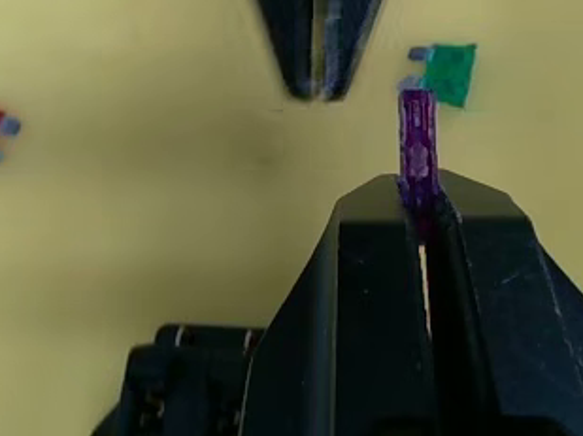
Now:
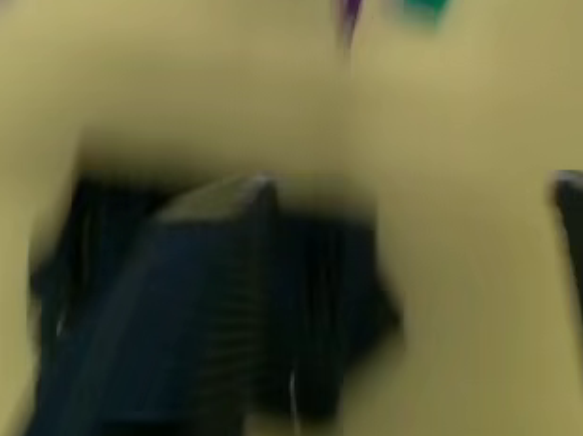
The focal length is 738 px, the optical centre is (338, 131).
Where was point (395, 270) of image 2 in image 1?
hidden
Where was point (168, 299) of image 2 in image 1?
on the gripper
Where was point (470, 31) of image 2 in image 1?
[493, 96]
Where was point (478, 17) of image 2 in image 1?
[498, 79]
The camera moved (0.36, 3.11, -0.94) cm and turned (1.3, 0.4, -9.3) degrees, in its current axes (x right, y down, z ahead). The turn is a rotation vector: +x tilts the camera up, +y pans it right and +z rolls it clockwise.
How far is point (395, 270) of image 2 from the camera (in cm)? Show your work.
Match in image 1: hidden, so can't triangulate
Depth by eye: about 16.5 cm
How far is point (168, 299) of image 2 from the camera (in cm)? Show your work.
Match in image 1: it moves with the camera, so can't triangulate
Depth by eye: about 6.5 cm
